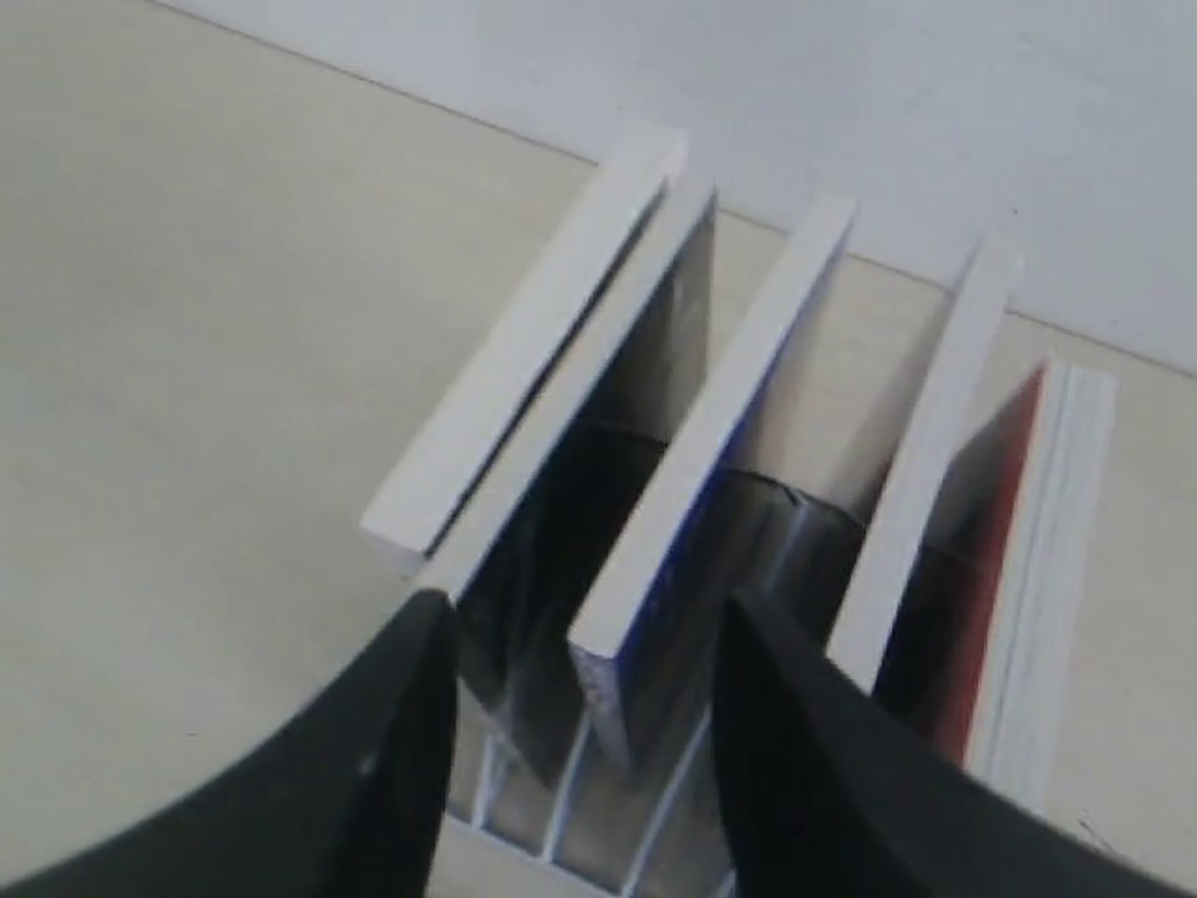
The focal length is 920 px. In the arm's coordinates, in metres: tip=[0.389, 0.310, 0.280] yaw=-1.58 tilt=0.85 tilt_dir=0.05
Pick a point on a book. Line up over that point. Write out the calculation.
Book: pixel (418, 504)
Where the gripper would land: (623, 829)
Gap right in the picture ≈ -0.042 m
Gap up in the picture ≈ 0.051 m
Picture right, in the arm's axes = (cos(yaw), sin(yaw)) = (cos(-1.58), sin(-1.58)) = (-0.009, -1.000)
Picture up, in the arm's axes = (-sin(yaw), cos(yaw)) = (1.000, -0.009)
Move = gap right × picture right + gap up × picture up = -0.042 × (-0.009, -1.000) + 0.051 × (1.000, -0.009) = (0.051, 0.042) m
Target = tip + move = (0.389, 0.310) + (0.051, 0.042) = (0.440, 0.352) m
Length of the move = √(0.051² + 0.042²) = 0.066 m
Lined up already (within 0.02 m)? 0.066 ≥ 0.02, so no
